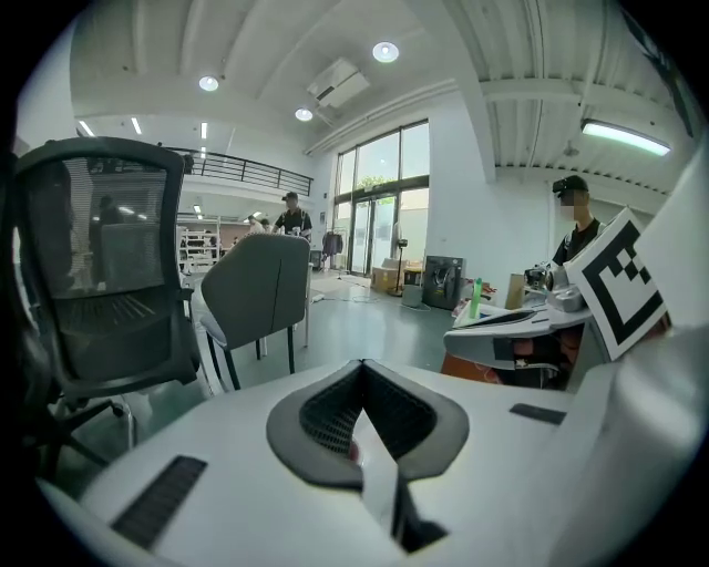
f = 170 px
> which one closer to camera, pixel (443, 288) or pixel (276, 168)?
Pixel (443, 288).
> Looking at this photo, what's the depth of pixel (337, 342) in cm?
134 centimeters.
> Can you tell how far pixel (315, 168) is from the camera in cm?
484 centimeters.
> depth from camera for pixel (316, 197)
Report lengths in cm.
488 centimeters.
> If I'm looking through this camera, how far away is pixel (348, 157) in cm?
447 centimeters.
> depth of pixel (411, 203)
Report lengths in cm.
354 centimeters.
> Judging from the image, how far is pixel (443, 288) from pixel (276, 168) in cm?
514 centimeters.
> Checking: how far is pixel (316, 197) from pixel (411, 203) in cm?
298 centimeters.
